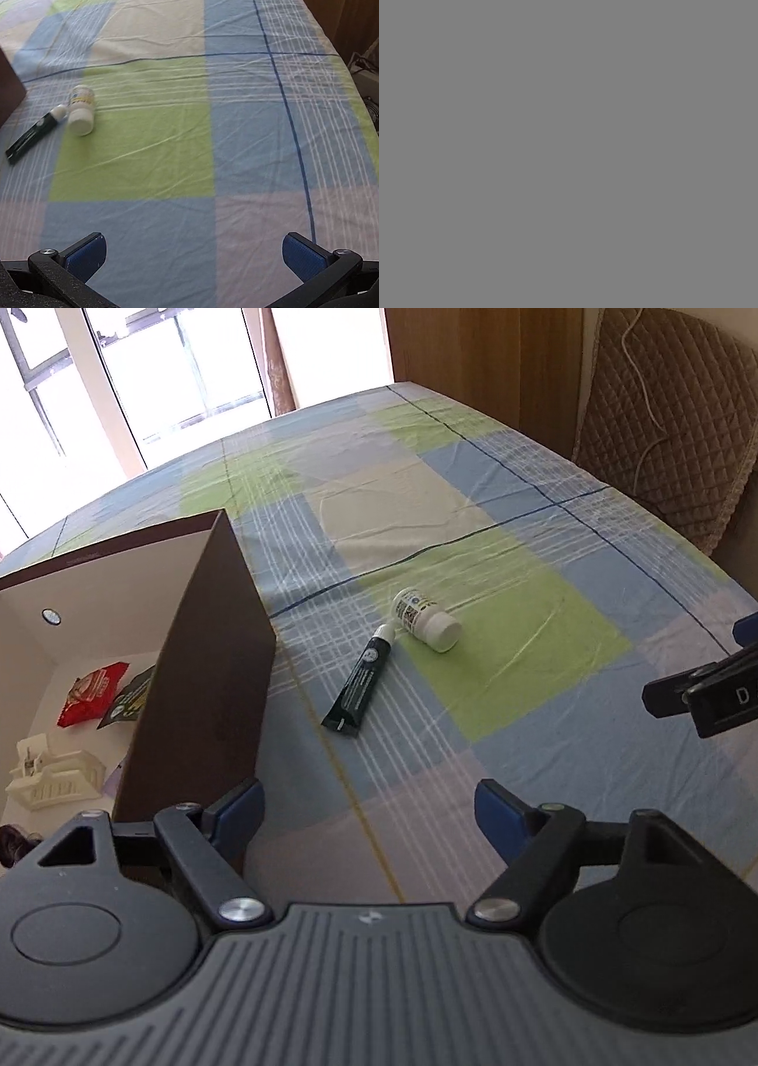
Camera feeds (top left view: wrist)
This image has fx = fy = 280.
Tell me whether the surface at x=345, y=267 is closer to the camera than the white pill bottle located at x=82, y=115.
=> Yep.
Estimate the distance that separates the dark green tube located at x=35, y=134 and the surface at x=315, y=156.
=> Roughly 10.9 inches.
How far does the camera sit from the dark green tube located at x=35, y=134?
=> Roughly 10.3 inches.
Less than 20 inches from the camera: is that where the surface at x=247, y=149 is?
=> Yep.
Give me the depth of the surface at x=79, y=2.
=> Roughly 16.9 inches.
What's the depth of the surface at x=83, y=235 in this frame?
=> Roughly 8.3 inches.
